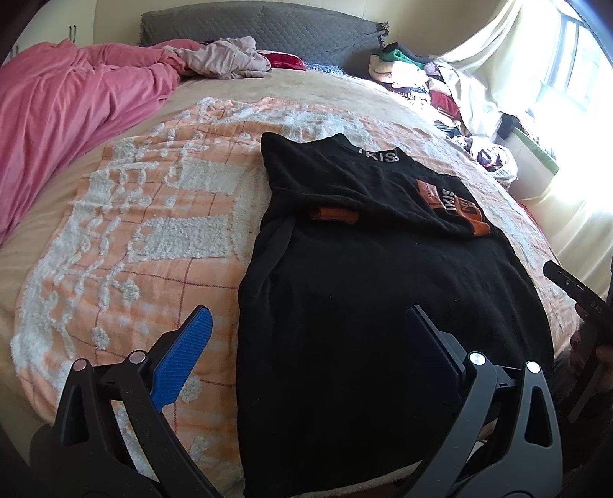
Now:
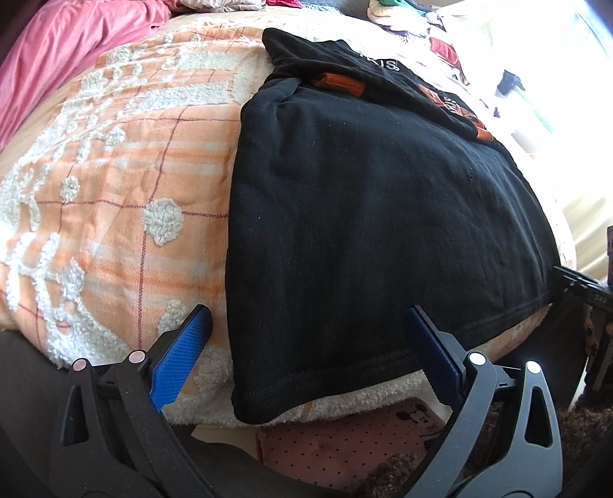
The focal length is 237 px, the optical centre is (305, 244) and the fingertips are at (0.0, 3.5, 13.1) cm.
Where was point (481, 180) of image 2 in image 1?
[464, 310]
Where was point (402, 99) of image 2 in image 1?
[396, 221]
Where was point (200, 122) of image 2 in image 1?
[203, 288]
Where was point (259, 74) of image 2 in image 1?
[257, 200]
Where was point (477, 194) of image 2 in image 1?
[457, 327]
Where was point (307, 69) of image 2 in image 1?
[302, 204]
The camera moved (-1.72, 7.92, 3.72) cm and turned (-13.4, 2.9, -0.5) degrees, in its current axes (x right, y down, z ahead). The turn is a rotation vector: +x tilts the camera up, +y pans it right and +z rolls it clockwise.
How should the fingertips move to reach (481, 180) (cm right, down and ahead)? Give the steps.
In image 1: (464, 310)
Lens distortion: too large to triangulate
Depth ≈ 17.3 cm
Right of the camera ≈ 16.6 cm
Down from the camera ≈ -6.0 cm
From the fingertips = (right, down, depth) − fingertips = (16.6, -6.0, 17.3) − (0.0, 3.5, 13.1) = (16.6, -9.5, 4.2) cm
Is that point where the fingertips would close? no
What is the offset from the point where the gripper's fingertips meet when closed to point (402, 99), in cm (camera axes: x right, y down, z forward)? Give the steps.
In image 1: (396, 221)
Lens distortion: too large to triangulate
Depth ≈ 21.2 cm
Right of the camera ≈ 10.8 cm
Down from the camera ≈ -16.2 cm
From the fingertips = (right, down, depth) − fingertips = (10.8, -16.2, 21.2) − (0.0, 3.5, 13.1) = (10.8, -19.7, 8.1) cm
Is that point where the fingertips would close? no
